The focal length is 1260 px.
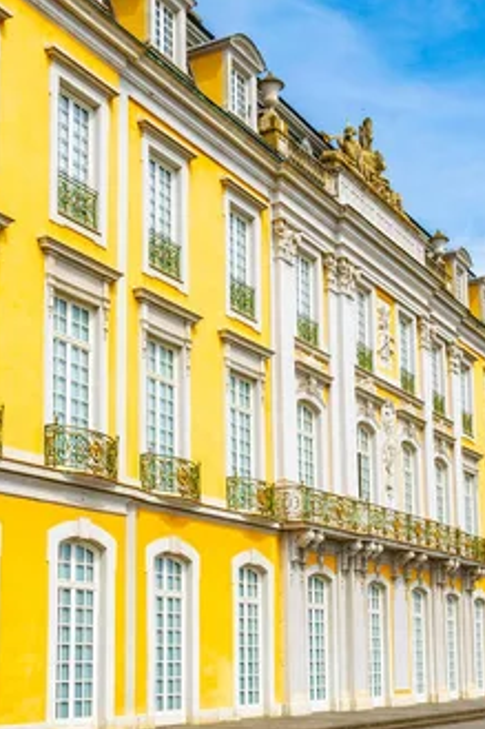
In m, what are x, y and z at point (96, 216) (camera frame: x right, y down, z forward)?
(-2.35, -2.38, 20.22)

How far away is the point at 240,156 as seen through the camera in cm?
2503

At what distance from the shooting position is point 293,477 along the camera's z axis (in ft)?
84.7

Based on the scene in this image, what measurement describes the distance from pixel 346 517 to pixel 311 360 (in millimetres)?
3492

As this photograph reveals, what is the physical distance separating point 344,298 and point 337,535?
5826 millimetres

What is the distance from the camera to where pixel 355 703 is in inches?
1057

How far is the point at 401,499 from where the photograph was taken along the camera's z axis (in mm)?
31713

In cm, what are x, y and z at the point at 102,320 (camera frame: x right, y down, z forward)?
(-222, -70, 2001)

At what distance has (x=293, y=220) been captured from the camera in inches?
1066

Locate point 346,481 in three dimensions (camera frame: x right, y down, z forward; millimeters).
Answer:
(2314, 2609, 27861)

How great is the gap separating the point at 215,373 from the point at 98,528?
16.7 ft

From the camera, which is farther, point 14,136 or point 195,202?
point 195,202

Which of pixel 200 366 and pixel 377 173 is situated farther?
pixel 377 173

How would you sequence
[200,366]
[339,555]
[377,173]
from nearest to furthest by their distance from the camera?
[200,366] < [339,555] < [377,173]

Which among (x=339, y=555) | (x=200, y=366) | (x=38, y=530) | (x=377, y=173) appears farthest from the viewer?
(x=377, y=173)

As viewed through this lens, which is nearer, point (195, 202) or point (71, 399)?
point (71, 399)

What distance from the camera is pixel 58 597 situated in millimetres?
18328

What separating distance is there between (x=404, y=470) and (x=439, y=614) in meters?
3.96

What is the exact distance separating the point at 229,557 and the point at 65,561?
16.9 ft

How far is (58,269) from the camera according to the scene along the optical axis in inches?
748

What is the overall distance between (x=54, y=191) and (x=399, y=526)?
14.4 metres

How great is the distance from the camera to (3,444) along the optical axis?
56.8ft

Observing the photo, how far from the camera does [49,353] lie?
61.3 ft
